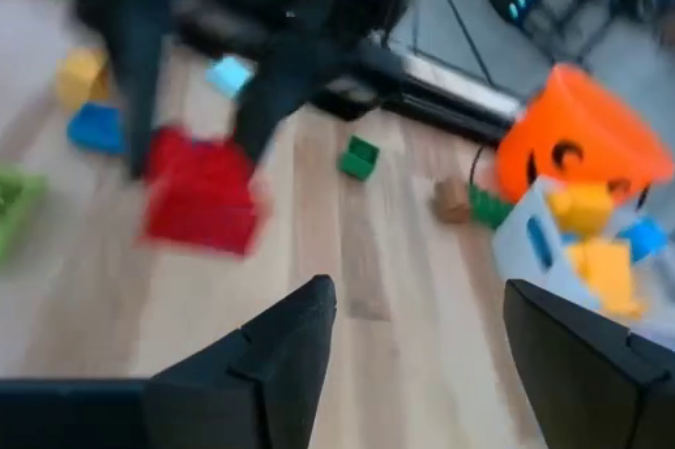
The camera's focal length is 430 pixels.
Input: Move the end effector until it points at the blue block at pixel <94, 129> — how far in each direction, sideways and vertical?
A. right: 212 millimeters, up: 13 millimeters B. left: 212 millimeters, up: 13 millimeters
Output: B. left: 212 millimeters, up: 13 millimeters
Input: How far ahead of the fingertips, in the direction they point, is the green block at pixel <1, 192>?
A. 20 millimeters B. 69 millimeters C. 129 millimeters D. 37 millimeters
Output: C. 129 millimeters
Input: how far should the hand go to the side and up or down to be in front of the red block at pixel <201, 214>
A. left: 66 millimeters, up: 12 millimeters B. right: 66 millimeters, up: 12 millimeters
Output: A. left: 66 millimeters, up: 12 millimeters
Input: whats the distance gripper tips -> the yellow block at pixel <581, 205>
A. 358 millimeters B. 535 millimeters C. 160 millimeters D. 240 millimeters
Output: A. 358 millimeters
Input: Is the green block at pixel <1, 192> leftwards compared to the claw?
A. Yes B. No
Output: A. Yes
